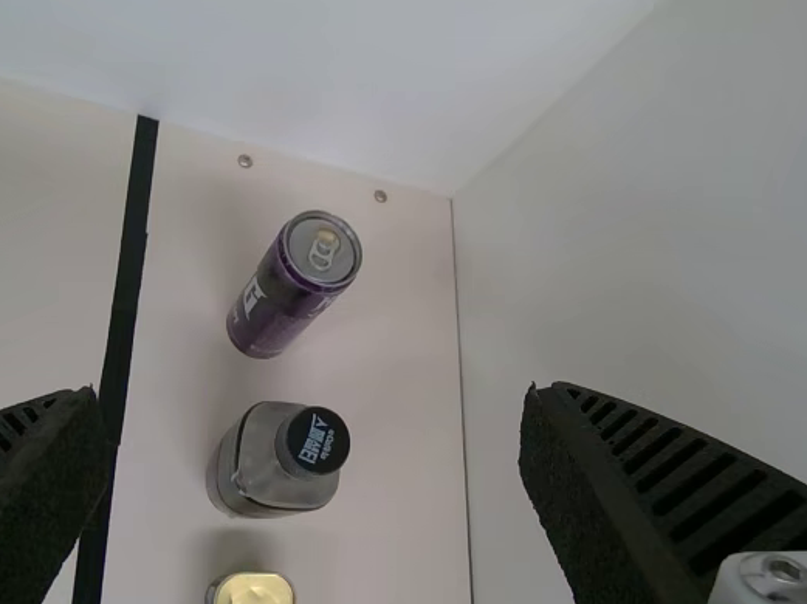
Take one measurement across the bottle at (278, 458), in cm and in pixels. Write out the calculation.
Real size ~ 6.9 cm
Opposite edges: (273, 515), (283, 403)
Size in the image = sqrt((283 - 273)**2 + (515 - 403)**2) = 112 px
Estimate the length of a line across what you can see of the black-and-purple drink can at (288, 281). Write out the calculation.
Real size ~ 5.3 cm
Opposite edges: (264, 257), (320, 313)
Size in the image = sqrt((320 - 264)**2 + (313 - 257)**2) = 79 px
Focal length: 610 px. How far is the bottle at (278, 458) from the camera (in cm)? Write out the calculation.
Distance = focal length * real size / size in the image = 610 * 6.9 / 112 = 37.6 cm
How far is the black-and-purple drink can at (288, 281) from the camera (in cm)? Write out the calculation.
Distance = focal length * real size / size in the image = 610 * 5.3 / 79 = 40.9 cm
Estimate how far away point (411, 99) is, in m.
0.53
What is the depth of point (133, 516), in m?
0.44
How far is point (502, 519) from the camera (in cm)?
51.3
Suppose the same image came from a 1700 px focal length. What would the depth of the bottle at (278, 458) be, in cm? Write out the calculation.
Distance = focal length * real size / size in the image = 1700 * 6.9 / 112 = 104.7 cm
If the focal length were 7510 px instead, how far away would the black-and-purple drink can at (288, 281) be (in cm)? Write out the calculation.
Distance = focal length * real size / size in the image = 7510 * 5.3 / 79 = 503.8 cm
